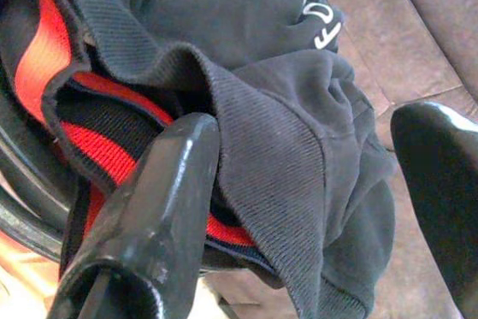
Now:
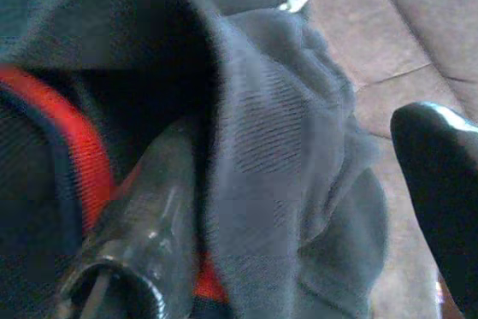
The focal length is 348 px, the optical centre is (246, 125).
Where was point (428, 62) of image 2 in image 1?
[459, 84]
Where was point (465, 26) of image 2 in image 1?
out of view
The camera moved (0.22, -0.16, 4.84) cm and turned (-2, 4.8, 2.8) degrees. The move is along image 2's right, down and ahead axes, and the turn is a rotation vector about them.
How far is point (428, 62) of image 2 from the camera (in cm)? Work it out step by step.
In image 1: (459, 84)
Lens distortion: small
With the camera's turn undone = (459, 84) rotated by (2, -4.8, -2.8) degrees = (419, 65)
Shift in x = 419 − 428 = -9 px, too small to triangulate
Depth ≈ 90.6 cm
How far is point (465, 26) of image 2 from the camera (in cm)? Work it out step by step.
In image 1: out of view, so can't triangulate
Depth ≈ 85.6 cm
